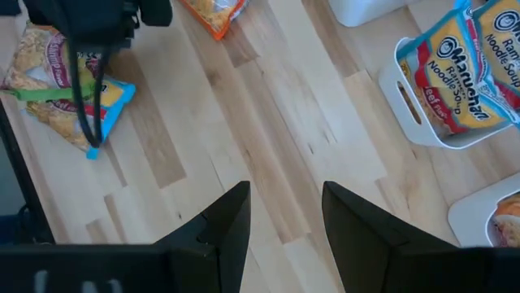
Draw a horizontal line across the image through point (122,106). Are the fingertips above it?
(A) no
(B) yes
(A) no
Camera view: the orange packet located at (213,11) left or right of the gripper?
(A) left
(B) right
(A) left
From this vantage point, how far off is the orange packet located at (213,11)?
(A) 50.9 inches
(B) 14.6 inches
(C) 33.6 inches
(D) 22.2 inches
(B) 14.6 inches
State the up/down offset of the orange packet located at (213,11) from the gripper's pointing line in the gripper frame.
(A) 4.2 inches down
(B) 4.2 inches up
(B) 4.2 inches up
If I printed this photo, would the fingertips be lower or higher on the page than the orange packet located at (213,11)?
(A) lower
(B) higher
(A) lower
